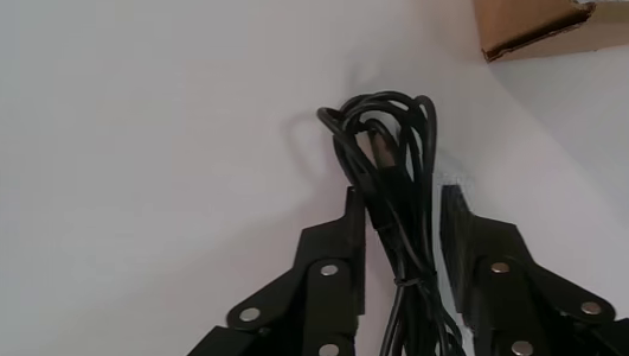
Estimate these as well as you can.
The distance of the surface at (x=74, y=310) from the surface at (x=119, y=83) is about 6.1 cm.
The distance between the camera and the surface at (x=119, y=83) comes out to 14.9 cm.
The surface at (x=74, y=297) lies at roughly 14.1 cm from the camera.
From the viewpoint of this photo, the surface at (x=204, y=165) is 15.5 cm away.
